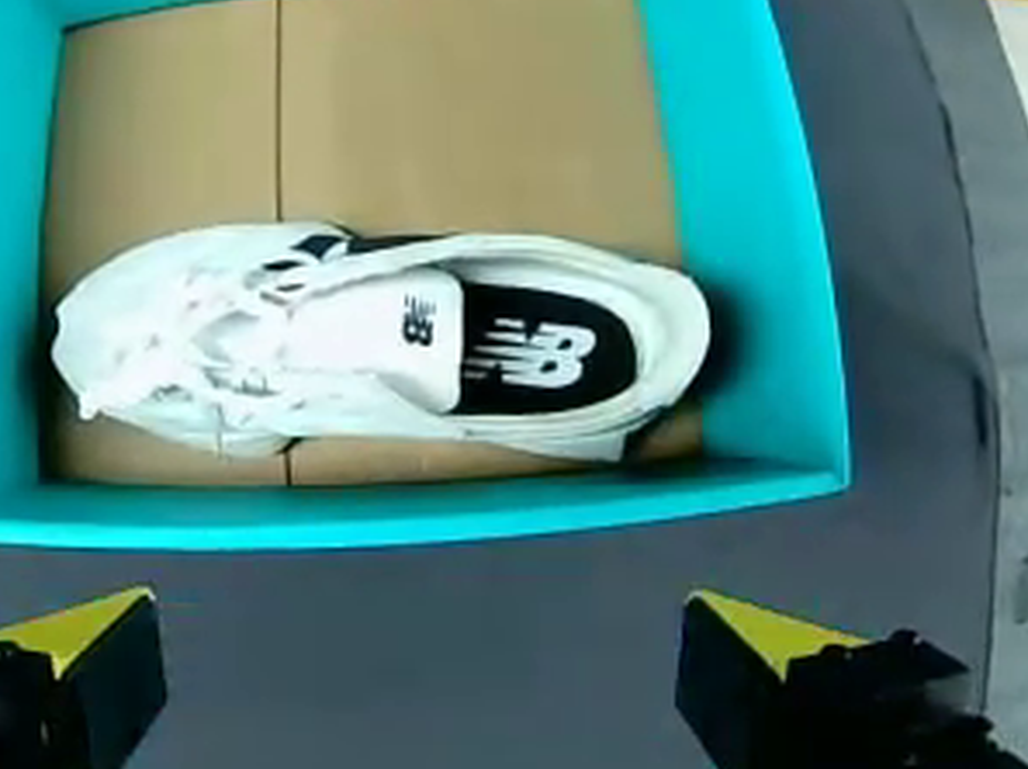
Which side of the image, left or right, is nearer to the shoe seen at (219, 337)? Left
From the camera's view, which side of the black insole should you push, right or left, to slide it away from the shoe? Left
